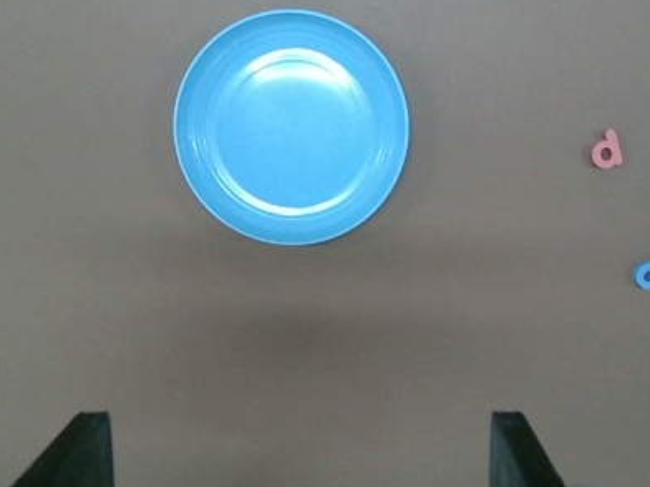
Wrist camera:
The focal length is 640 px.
Input: What planar nudge makes the fingers point straight at the blue plate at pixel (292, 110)? Reply in plain English.
Output: Translate 3.4 centimeters to the left and 9.0 centimeters up.
Input: In the direction the fingers point, how far is the blue plate ahead of the jaws? Reply in plain English.
Output: Something like 39.8 centimeters.
